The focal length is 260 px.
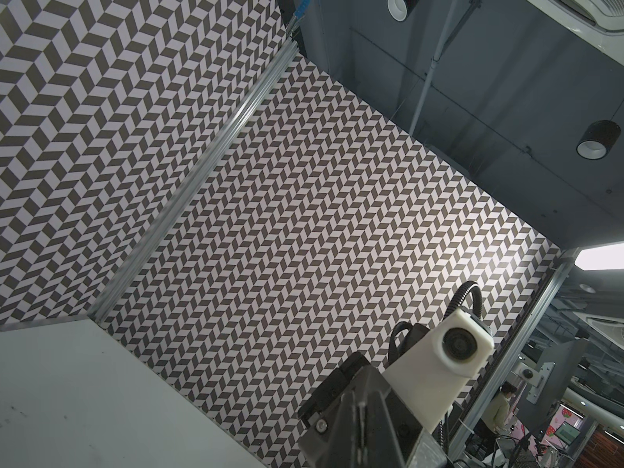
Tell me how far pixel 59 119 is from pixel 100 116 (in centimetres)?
5.8

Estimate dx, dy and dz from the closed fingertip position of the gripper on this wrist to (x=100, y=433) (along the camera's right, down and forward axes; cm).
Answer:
(-40.1, 28.9, 44.0)

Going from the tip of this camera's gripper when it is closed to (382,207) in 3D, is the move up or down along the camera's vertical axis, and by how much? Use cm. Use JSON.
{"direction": "up", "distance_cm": 13.0}

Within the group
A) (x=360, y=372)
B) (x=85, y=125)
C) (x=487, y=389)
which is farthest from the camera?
(x=487, y=389)

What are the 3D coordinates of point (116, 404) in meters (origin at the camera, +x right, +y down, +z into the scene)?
(-0.404, 0.337, 0.598)

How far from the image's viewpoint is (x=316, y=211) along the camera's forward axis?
2.591 ft

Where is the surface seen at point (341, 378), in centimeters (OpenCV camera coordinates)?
(2.2, 9.9, 18.1)

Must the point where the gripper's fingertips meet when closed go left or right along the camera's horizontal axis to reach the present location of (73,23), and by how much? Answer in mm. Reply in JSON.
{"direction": "left", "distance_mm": 360}

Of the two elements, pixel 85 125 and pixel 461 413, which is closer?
pixel 85 125

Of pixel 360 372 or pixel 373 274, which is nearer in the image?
pixel 360 372

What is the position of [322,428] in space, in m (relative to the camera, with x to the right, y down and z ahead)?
(0.007, 0.126, 0.172)

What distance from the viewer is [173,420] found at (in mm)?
633

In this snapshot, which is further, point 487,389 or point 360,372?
point 487,389

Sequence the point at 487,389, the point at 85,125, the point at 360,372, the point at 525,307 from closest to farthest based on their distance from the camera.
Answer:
the point at 360,372 → the point at 85,125 → the point at 487,389 → the point at 525,307

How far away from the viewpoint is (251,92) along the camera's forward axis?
0.83 meters

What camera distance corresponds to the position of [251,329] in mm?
776

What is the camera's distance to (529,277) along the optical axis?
66.8 centimetres

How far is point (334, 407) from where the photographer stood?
0.565ft

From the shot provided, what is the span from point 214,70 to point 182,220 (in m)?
0.39

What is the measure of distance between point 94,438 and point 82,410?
6.2 cm

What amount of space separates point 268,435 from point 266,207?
0.61m

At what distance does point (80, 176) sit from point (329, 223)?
0.54 m

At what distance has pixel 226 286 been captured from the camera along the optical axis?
0.80m

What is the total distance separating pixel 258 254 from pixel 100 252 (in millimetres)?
369

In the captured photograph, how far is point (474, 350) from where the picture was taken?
14.7 centimetres

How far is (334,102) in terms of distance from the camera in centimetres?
82.1

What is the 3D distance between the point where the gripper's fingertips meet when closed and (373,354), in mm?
697
